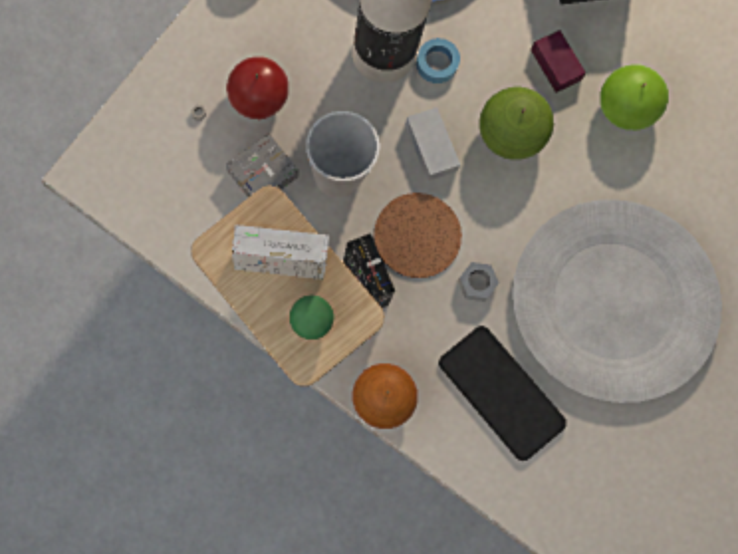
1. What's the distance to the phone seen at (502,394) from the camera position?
1.39 m
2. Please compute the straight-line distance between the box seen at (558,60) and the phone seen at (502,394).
0.40 m
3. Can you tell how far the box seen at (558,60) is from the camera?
1.46 m
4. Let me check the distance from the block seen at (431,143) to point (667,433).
0.41 m
